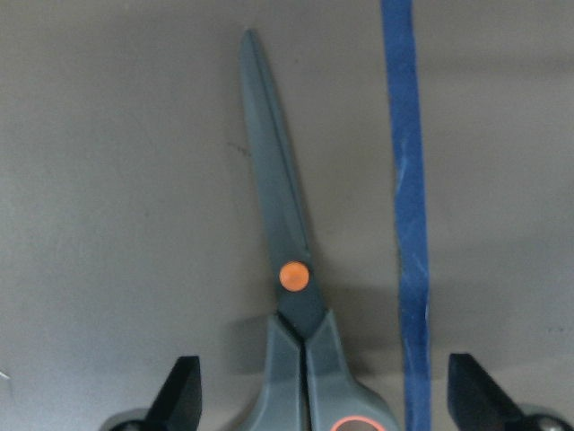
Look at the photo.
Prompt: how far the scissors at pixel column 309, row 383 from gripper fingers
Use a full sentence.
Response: Right now, the scissors at pixel column 309, row 383 is 0.5 inches from the gripper tips.

